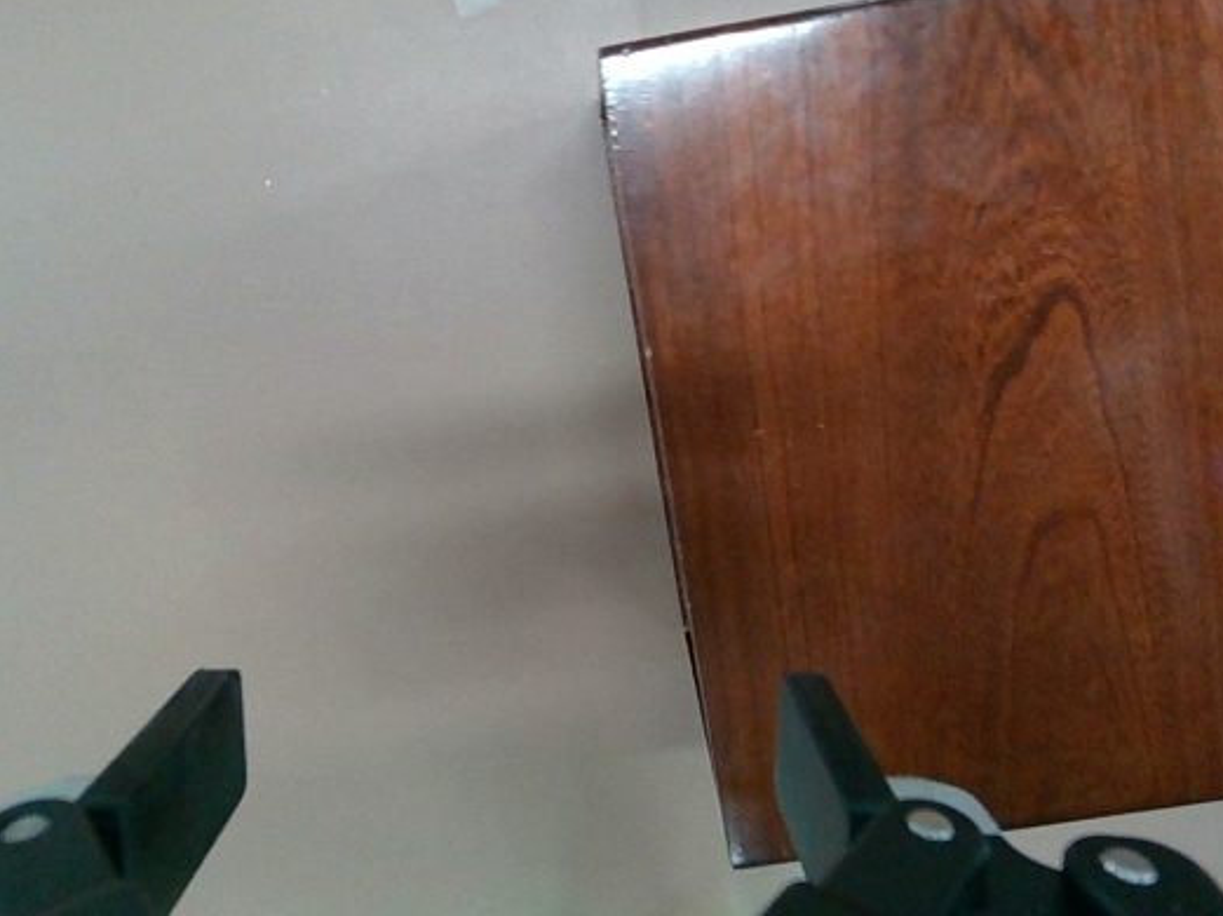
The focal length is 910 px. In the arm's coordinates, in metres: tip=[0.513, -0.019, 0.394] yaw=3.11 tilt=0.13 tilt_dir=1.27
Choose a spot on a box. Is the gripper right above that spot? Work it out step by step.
Box: pixel (984, 379)
Going straight down, the gripper lands at: (572, 328)
Gap right in the image ≈ 0.163 m
Gap up in the image ≈ 0.014 m (measured in the arm's xy plane; from this camera angle, the point appears below the landing spot)
Image right, in the arm's axes = (cos(yaw), sin(yaw)) = (cos(3.11), sin(3.11)) = (-1.000, 0.032)
Image up, in the arm's axes = (-sin(yaw), cos(yaw)) = (-0.032, -1.000)
Move = gap right * image right + gap up * image up = 0.163 * (-1.000, 0.032) + 0.014 * (-0.032, -1.000) = (-0.163, -0.009) m
New position = tip + move = (0.513, -0.019) + (-0.163, -0.009) = (0.350, -0.028) m
Length of the move = sqrt((-0.163)^2 + (-0.009)^2) = 0.163 m
Lined up (within 0.02 m)? 0.163 >= 0.02, so no
